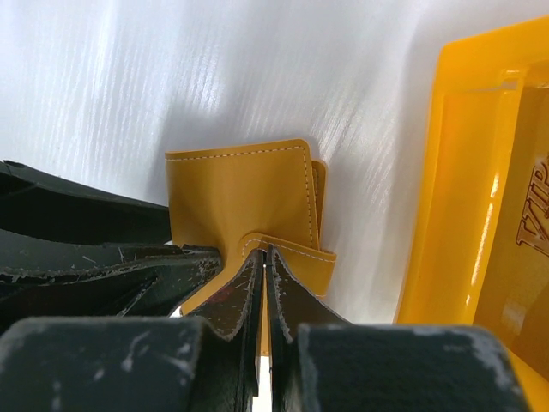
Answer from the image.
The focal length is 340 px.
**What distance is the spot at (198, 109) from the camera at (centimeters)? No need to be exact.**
Roughly 17 cm from the viewpoint.

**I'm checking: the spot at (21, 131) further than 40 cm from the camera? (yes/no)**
No

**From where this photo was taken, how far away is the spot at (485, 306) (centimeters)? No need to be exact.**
Its depth is about 13 cm.

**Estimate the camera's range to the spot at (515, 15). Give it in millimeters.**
Approximately 119 mm.

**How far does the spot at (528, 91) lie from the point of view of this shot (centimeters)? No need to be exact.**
Estimated at 11 cm.

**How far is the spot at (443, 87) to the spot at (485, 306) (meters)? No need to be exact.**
Best guess: 0.08 m.

